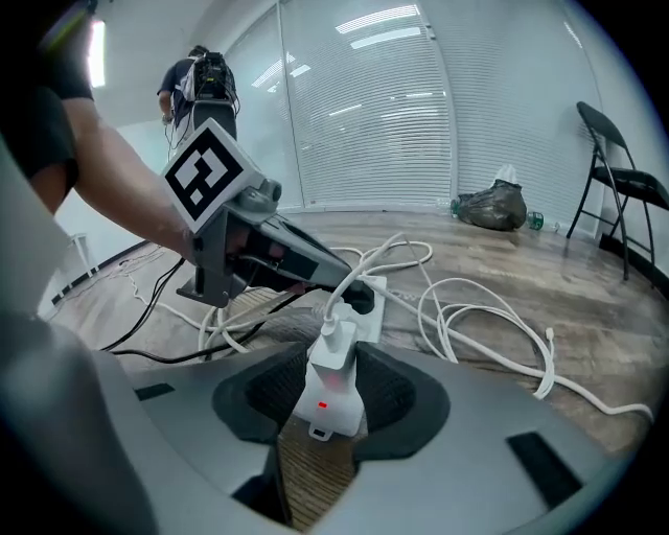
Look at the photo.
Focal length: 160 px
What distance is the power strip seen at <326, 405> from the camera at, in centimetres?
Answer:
9.5 cm.
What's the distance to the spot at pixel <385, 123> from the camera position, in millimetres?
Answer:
Close to 731 mm.
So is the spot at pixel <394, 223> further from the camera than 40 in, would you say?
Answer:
no
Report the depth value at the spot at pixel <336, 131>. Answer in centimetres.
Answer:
89.3 cm from the camera.
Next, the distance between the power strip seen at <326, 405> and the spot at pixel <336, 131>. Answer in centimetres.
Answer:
Just about 130.0 cm.
